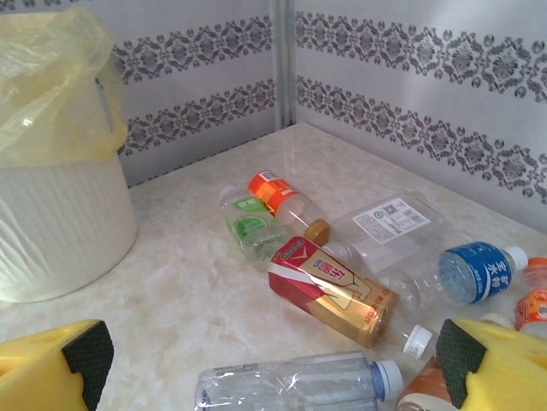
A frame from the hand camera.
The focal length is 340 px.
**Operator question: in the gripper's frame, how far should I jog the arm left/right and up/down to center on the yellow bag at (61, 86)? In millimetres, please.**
To line the gripper up with the yellow bag at (61, 86) in its own frame, it should move 199 mm left and 40 mm up.

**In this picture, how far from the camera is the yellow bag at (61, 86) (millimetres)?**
The yellow bag at (61, 86) sits about 314 mm away.

